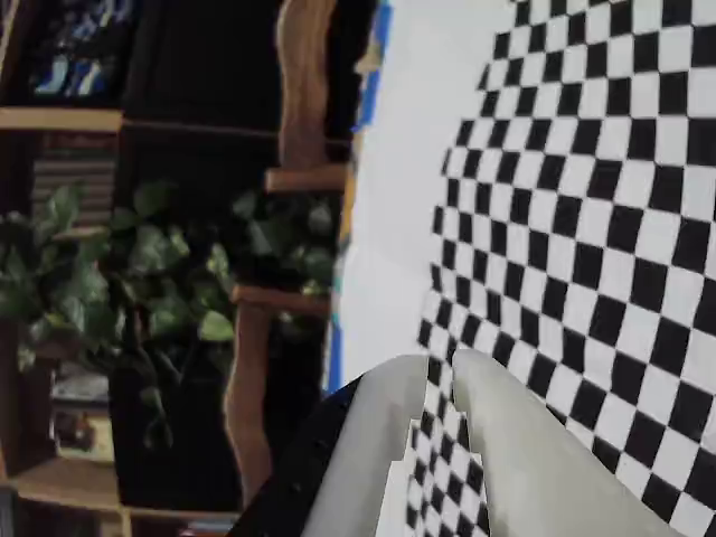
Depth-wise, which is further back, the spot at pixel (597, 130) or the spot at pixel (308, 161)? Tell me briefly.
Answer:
The spot at pixel (308, 161), by depth.
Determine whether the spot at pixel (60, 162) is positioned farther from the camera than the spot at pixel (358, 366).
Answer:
Yes
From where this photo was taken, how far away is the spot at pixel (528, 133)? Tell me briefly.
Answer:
That's 32.5 centimetres.
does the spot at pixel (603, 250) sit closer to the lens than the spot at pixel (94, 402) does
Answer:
Yes
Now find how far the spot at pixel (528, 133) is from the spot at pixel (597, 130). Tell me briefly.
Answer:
Around 6.3 centimetres, point to point.
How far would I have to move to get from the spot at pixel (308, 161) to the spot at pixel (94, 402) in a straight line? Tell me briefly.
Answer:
I'd say 79.8 centimetres.
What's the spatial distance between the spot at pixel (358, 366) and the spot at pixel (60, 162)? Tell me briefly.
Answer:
112.6 centimetres
